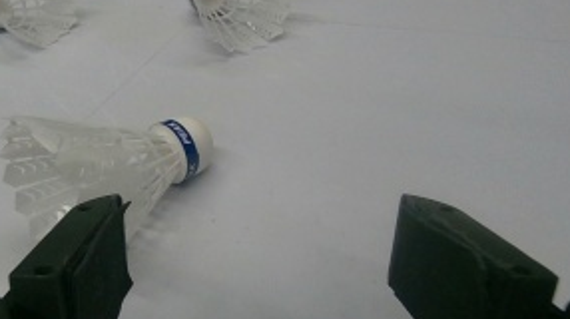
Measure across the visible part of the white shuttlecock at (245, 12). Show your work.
Actual size ≈ 5.9 cm
Edge pixels: (198, 12), (287, 12)
Size in the image = 287 - 198 = 89 px
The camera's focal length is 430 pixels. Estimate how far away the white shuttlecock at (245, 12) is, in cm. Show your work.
Depth = focal length · actual size / size in the image = 430 · 5.9 / 89 = 28.5 cm
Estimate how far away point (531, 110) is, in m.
0.195
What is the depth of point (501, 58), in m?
0.225
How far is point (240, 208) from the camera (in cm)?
17.5
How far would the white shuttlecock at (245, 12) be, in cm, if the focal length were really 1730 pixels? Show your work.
Depth = focal length · actual size / size in the image = 1730 · 5.9 / 89 = 114.7 cm
